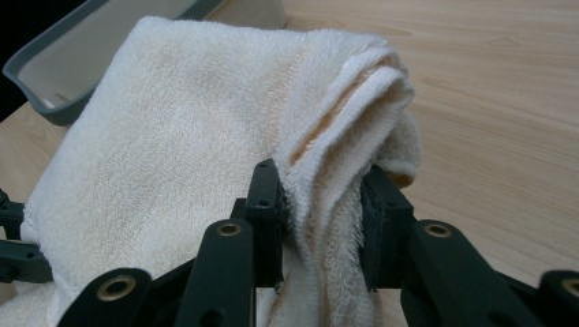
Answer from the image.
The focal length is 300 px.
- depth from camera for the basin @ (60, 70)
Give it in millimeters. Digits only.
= 340
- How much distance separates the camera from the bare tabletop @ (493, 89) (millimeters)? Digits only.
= 213
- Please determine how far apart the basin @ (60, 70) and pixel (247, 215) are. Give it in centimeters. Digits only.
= 38.7
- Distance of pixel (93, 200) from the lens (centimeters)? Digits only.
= 12.0
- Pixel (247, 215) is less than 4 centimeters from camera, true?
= Nope
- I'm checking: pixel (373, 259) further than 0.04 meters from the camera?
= Yep
